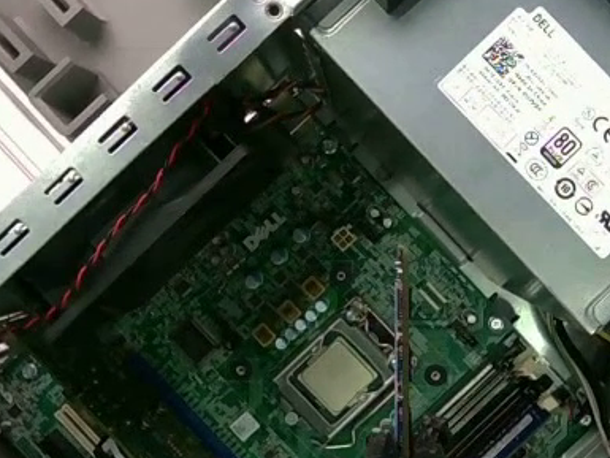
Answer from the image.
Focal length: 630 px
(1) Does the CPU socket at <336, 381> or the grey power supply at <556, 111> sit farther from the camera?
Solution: CPU socket
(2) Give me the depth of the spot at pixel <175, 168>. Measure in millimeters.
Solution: 202
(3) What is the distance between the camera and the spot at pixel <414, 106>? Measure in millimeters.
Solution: 197
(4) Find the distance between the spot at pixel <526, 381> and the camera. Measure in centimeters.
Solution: 32.1
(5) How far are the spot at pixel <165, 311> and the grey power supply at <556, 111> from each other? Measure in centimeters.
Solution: 23.6
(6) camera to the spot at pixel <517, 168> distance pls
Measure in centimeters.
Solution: 19.5
